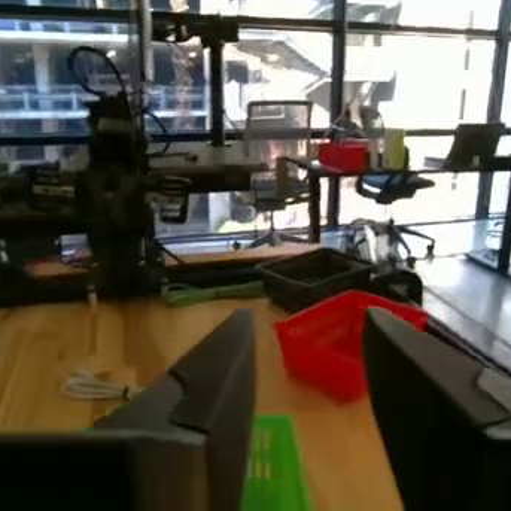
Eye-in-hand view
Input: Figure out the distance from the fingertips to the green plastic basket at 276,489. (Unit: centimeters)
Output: 29.8 cm
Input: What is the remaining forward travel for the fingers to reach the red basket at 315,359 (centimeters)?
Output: 32.7 cm
